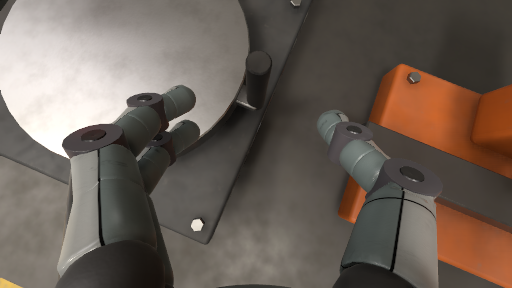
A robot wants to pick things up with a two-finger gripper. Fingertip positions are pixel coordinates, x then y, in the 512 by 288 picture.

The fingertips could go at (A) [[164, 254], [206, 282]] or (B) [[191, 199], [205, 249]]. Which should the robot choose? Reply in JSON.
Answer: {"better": "B", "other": "misses"}

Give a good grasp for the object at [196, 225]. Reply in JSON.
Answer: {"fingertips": [[189, 210], [208, 237]]}

